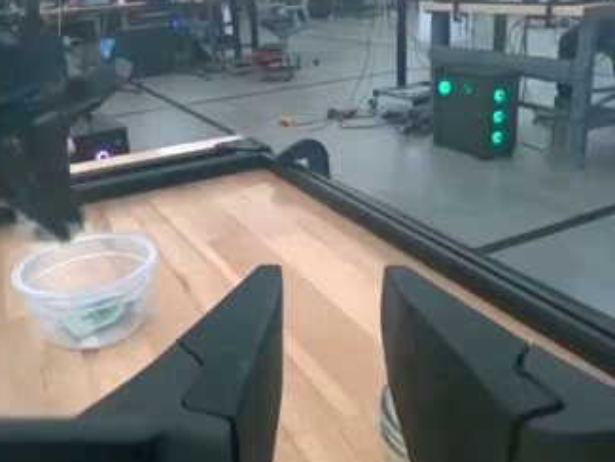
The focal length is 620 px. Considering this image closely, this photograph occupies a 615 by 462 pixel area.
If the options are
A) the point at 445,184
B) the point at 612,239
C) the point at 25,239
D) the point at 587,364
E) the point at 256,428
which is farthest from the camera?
the point at 445,184

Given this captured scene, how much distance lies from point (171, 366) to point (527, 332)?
422 millimetres

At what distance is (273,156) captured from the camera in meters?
0.839

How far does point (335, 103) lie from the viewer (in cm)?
481.2

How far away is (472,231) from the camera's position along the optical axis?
2.808m

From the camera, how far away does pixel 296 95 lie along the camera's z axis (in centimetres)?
504.5

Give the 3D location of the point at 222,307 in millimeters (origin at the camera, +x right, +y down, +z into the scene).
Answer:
(-12, 11, 86)

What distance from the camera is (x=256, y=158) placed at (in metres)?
0.846

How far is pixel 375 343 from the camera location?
17.55 inches

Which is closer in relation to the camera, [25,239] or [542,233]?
[25,239]

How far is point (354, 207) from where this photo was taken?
0.658 metres

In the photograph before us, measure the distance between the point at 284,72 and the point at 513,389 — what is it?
224.39 inches

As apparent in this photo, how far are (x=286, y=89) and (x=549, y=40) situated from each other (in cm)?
216.8

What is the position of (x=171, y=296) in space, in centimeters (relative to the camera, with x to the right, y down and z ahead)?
(-11.6, 5.5, 51.9)

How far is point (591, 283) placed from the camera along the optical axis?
7.706 ft

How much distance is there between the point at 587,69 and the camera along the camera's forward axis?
11.390ft

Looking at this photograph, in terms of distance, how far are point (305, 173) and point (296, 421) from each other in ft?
1.424

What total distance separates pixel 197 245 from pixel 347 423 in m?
0.299

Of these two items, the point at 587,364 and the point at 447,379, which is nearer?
the point at 447,379

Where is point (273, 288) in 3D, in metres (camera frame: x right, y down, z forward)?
(-0.005, 0.009, 0.094)

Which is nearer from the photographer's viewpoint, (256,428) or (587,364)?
(256,428)

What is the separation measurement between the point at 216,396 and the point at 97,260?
479 millimetres

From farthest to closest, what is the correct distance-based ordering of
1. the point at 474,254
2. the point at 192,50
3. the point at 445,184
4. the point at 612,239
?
1. the point at 192,50
2. the point at 445,184
3. the point at 612,239
4. the point at 474,254
